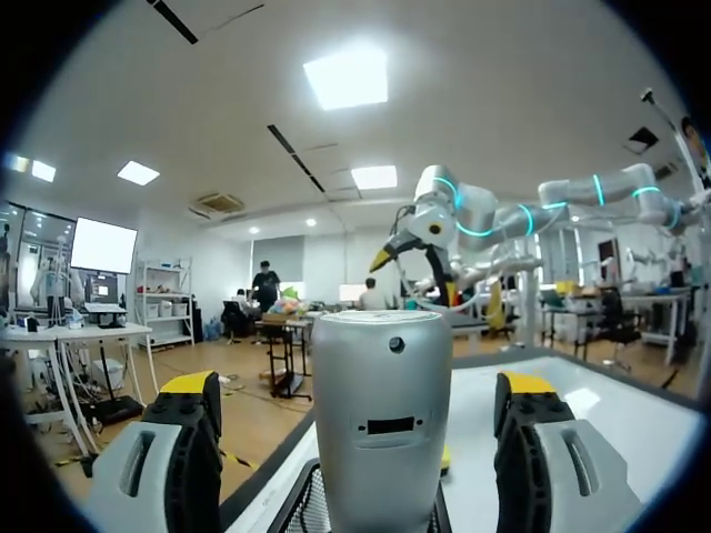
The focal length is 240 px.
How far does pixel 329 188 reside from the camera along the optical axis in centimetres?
350.2

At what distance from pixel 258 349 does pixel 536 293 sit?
13.805 feet

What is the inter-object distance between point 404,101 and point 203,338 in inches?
208.90

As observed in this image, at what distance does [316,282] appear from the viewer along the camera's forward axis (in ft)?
16.195

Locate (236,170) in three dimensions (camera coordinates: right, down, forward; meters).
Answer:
(-1.658, -1.389, 2.585)

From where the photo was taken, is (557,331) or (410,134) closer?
(410,134)

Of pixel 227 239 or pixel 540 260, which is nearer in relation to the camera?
pixel 540 260

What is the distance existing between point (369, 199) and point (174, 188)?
3.297 m

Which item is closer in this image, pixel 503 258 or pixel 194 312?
pixel 503 258

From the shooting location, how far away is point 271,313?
79.75 inches

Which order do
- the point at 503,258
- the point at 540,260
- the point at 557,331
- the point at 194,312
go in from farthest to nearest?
the point at 194,312 → the point at 557,331 → the point at 540,260 → the point at 503,258

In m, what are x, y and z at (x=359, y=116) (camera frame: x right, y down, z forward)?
(-0.016, -1.541, 1.905)

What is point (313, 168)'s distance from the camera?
2.858 metres

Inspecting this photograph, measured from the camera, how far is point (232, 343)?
404.5 cm

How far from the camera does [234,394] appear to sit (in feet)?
6.064

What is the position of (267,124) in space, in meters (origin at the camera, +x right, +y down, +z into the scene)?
(-0.935, -1.497, 1.863)

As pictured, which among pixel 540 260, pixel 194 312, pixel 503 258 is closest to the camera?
pixel 503 258

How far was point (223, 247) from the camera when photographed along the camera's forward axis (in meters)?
4.880

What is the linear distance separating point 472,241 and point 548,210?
31.3cm

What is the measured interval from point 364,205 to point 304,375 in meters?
2.949

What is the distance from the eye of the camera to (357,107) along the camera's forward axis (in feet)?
5.813

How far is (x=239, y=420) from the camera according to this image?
1413 millimetres

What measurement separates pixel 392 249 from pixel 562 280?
197.01 inches
